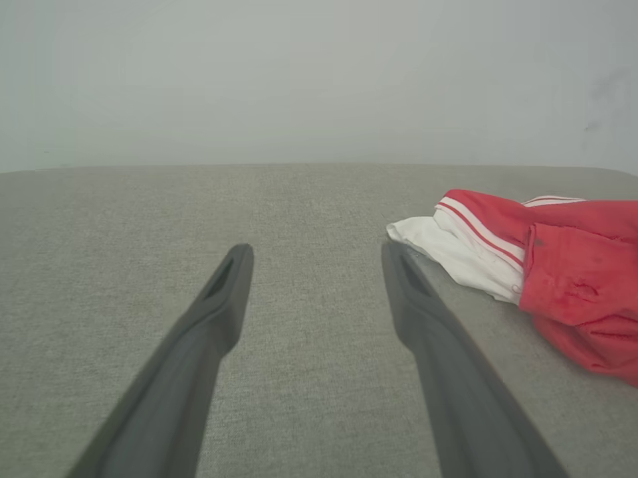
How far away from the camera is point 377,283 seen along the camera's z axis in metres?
0.263

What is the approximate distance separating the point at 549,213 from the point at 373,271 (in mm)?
156

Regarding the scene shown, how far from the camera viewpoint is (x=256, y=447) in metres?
0.174

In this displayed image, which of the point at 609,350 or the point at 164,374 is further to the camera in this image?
the point at 609,350

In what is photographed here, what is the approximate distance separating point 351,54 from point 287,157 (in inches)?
8.42

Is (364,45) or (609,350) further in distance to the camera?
(364,45)

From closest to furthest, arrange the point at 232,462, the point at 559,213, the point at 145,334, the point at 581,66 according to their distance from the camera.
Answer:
1. the point at 232,462
2. the point at 145,334
3. the point at 559,213
4. the point at 581,66

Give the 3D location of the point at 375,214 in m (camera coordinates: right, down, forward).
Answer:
(0.060, -0.025, 0.341)

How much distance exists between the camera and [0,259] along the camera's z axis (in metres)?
0.261

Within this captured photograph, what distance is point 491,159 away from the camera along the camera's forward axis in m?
0.710

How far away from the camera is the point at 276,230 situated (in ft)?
1.012

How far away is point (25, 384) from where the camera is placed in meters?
0.186

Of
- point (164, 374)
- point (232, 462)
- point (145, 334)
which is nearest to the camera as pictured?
point (164, 374)

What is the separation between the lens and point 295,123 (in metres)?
0.596

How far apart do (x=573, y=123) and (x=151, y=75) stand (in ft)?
2.799

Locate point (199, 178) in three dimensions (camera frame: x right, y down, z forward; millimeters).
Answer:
(-144, -74, 398)

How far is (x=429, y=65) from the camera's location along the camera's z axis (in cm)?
56.8

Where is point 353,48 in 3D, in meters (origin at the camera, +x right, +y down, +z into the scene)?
(0.057, -0.320, 0.535)

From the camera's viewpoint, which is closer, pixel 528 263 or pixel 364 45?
pixel 528 263

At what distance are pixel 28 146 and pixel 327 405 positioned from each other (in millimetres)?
673

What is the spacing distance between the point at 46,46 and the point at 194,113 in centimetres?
22.3

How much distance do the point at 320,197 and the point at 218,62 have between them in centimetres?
32.6

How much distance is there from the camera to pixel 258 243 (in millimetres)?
292
